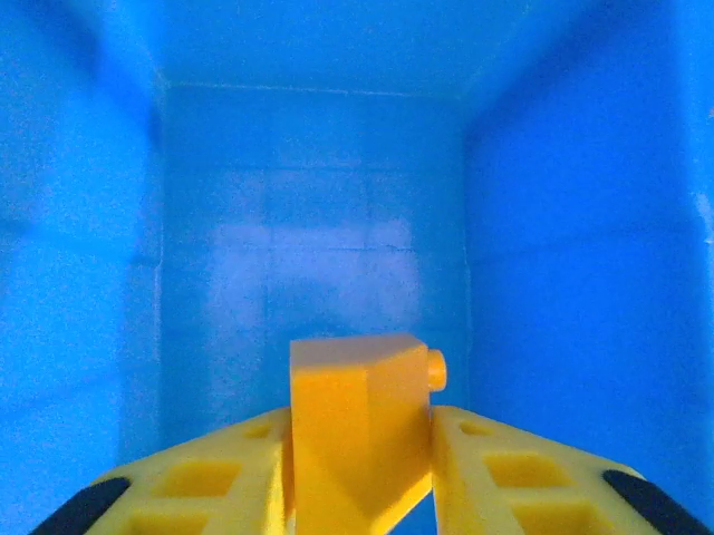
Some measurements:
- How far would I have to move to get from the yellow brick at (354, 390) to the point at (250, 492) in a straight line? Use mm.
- 22 mm
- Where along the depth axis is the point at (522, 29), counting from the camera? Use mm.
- 142 mm
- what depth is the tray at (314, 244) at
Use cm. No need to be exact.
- 18 cm
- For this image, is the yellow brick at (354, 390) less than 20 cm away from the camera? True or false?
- true
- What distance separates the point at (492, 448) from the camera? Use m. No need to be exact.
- 0.07 m
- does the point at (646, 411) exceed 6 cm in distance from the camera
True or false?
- true
